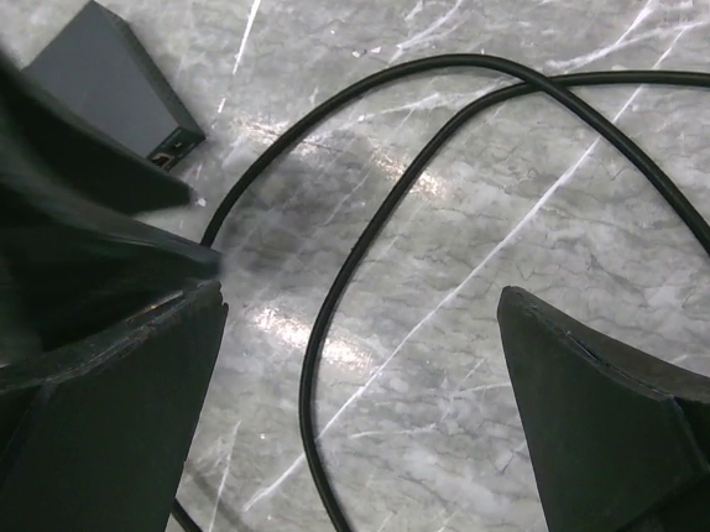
How deep is the switch relative to the fingertips, in the gripper's pointing direction? Reply in plain English.
Answer: Approx. 161 mm.
teleop check: sideways distance from claw to the switch? Reply in plain English.
Answer: It comes to 147 mm to the left.
